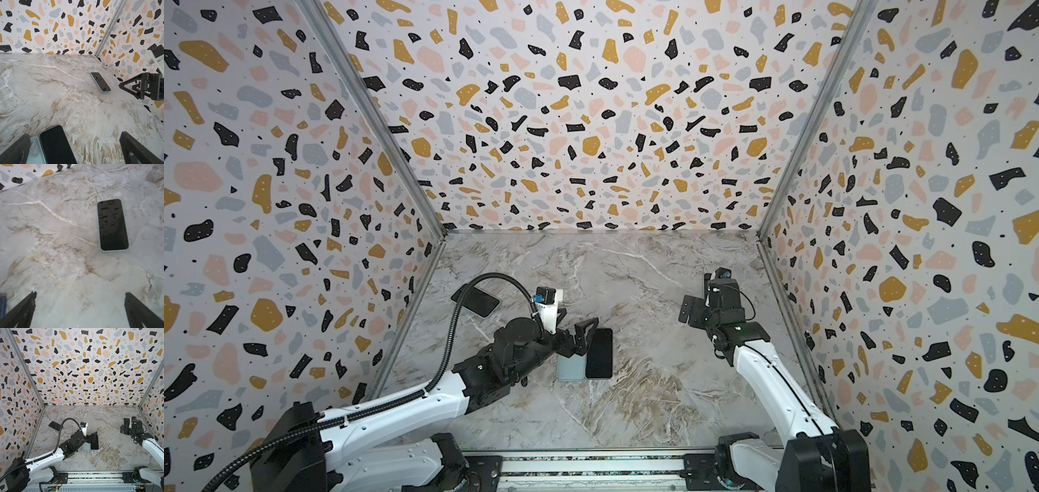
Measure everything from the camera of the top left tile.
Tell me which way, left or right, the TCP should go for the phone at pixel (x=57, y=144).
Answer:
Left.
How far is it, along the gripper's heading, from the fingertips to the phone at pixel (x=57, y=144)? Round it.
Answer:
About 4 inches.
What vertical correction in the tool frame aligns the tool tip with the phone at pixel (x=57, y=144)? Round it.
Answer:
Down: 7 inches.
